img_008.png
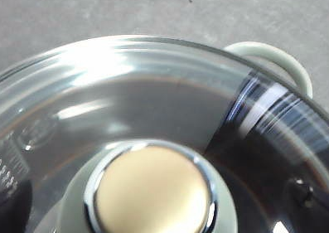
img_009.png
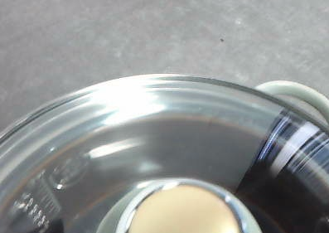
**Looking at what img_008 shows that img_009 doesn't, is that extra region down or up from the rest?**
Down

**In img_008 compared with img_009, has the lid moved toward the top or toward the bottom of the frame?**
Toward the top

